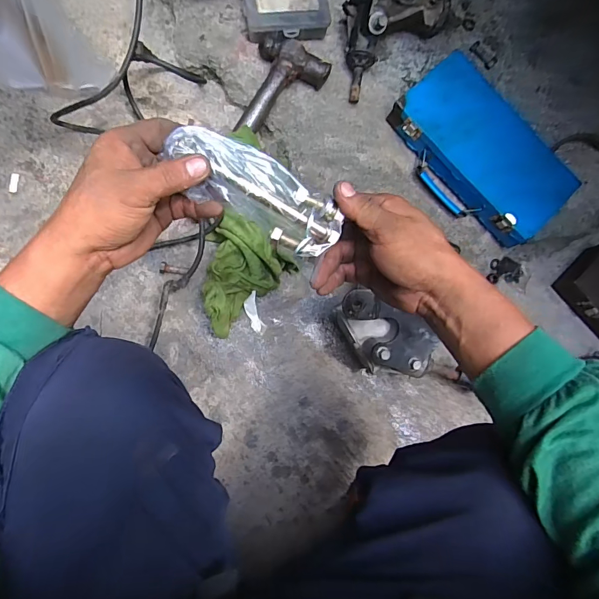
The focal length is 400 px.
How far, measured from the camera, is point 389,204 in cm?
33.8

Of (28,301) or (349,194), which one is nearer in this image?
(28,301)

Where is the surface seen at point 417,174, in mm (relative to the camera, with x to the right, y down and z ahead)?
(202, -215, 710)

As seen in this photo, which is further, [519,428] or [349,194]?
[349,194]

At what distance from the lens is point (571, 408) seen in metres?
0.263

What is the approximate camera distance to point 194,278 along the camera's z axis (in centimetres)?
64.5

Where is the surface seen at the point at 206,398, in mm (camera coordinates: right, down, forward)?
(-149, 159, 633)

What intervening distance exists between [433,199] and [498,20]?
415 mm

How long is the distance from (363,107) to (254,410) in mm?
546

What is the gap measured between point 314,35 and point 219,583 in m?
0.780

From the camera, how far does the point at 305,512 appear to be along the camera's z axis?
632 mm

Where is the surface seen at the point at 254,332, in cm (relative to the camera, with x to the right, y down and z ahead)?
(-7.4, 5.5, 65.0)

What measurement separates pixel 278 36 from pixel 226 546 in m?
0.718

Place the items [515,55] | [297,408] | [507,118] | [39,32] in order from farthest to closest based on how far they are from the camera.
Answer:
[515,55], [507,118], [297,408], [39,32]

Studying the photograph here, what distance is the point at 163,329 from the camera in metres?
0.629

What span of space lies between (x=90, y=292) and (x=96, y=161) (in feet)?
0.326

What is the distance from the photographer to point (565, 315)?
2.492 ft

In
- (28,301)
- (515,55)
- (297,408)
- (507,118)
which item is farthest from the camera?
(515,55)

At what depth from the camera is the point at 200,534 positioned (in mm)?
310

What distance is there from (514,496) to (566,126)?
78.9cm

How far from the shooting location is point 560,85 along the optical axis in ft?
2.696

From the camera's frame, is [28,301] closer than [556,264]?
Yes

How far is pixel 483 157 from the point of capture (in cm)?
68.5
